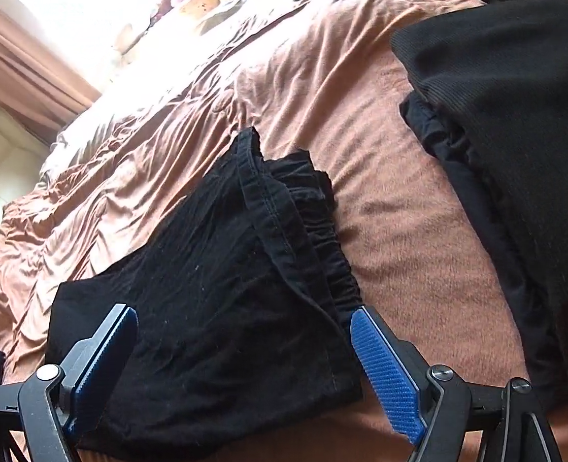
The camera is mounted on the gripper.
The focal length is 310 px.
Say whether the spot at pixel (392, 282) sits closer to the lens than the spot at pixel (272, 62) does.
Yes

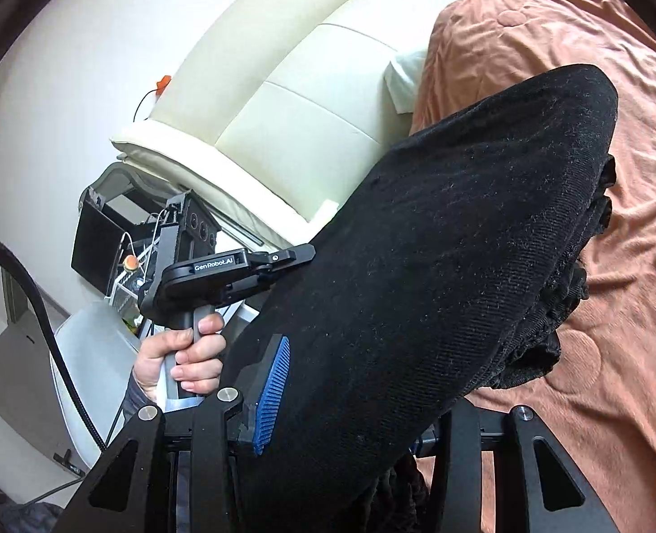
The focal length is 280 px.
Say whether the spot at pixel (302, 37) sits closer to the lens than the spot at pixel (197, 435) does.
No

